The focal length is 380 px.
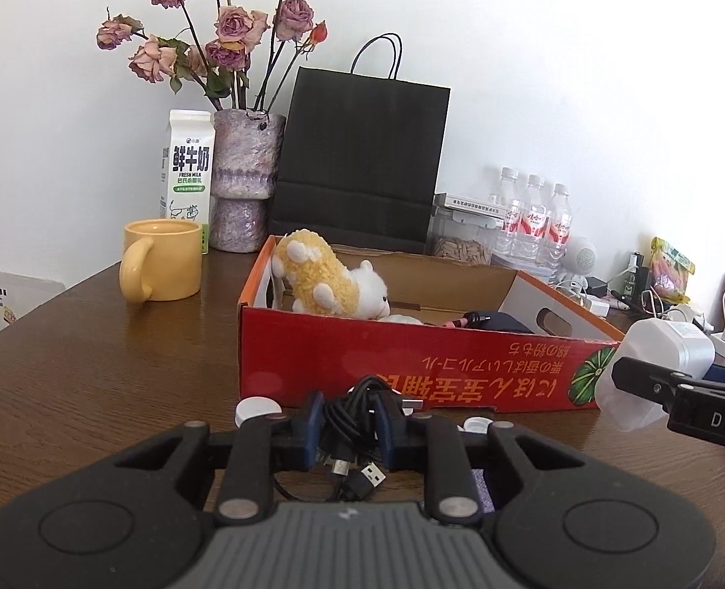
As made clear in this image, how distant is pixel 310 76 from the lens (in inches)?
21.05

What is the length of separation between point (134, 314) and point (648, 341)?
1.391ft

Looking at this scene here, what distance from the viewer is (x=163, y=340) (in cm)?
29.4

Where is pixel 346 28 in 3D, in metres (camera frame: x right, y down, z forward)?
(-0.025, -0.512, 0.589)

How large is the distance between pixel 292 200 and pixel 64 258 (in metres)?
0.622

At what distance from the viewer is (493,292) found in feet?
1.600

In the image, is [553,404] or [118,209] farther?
[118,209]

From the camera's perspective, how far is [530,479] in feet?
0.212

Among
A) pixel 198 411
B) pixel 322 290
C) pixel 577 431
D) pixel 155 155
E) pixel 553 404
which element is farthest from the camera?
pixel 155 155

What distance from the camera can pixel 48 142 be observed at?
1.984 feet

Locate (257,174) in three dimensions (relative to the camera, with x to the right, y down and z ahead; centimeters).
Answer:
(-16.8, -19.6, 56.9)

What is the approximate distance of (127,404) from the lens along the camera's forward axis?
0.207 metres

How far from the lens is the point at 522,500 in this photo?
0.190 feet

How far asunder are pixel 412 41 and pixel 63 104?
0.793 m

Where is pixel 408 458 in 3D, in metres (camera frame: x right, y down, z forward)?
(0.012, 0.043, 0.092)

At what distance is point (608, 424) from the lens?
0.272 metres

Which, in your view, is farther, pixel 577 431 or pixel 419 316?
pixel 419 316

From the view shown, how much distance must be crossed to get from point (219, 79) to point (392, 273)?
42.9 centimetres

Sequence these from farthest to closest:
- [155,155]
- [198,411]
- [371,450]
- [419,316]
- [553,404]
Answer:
[155,155]
[419,316]
[553,404]
[198,411]
[371,450]

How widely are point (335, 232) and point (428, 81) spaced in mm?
354

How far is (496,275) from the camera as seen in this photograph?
18.85 inches

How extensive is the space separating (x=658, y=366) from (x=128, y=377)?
340 mm
